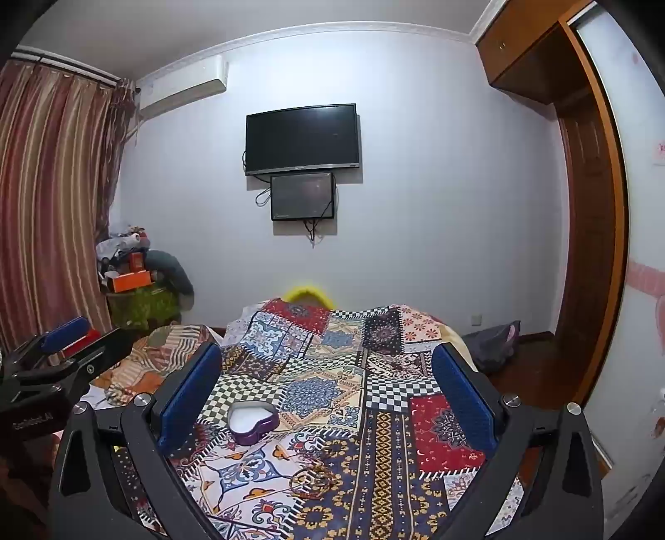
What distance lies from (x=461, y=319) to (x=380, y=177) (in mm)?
1136

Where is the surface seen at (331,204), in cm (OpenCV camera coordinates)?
(4.1, -42.2, 150.3)

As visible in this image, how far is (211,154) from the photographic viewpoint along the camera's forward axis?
158.1 cm

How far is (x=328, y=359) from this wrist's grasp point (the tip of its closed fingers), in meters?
0.591

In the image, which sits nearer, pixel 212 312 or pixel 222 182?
pixel 222 182

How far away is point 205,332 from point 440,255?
57.78 inches

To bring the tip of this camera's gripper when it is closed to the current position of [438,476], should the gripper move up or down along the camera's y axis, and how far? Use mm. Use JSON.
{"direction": "down", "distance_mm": 245}

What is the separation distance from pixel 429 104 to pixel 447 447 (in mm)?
1854

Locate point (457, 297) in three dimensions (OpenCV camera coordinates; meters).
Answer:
(0.923, 0.160, 1.610)

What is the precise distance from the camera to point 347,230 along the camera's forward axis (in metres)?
1.599

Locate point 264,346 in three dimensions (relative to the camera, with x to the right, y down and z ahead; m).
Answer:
(-0.184, 0.222, 0.762)

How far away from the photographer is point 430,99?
1346mm

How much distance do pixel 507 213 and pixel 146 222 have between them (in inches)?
109.32

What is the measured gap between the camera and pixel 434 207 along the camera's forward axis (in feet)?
4.937

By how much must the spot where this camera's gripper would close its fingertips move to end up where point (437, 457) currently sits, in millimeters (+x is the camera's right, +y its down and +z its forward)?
(170, 239, 157)

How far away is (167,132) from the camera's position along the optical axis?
1572 mm

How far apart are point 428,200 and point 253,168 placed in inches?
44.84

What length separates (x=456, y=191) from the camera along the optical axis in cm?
146.4

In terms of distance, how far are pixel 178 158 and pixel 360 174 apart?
1.381 m

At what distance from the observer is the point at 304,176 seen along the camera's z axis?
148.3 centimetres

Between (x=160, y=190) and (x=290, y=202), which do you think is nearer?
(x=290, y=202)

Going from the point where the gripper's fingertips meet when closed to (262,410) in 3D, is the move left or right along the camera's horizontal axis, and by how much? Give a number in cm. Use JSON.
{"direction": "left", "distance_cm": 12.1}

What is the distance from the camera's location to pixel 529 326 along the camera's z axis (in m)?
1.582

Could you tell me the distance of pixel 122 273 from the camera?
4.394 feet

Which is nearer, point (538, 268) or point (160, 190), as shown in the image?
point (538, 268)
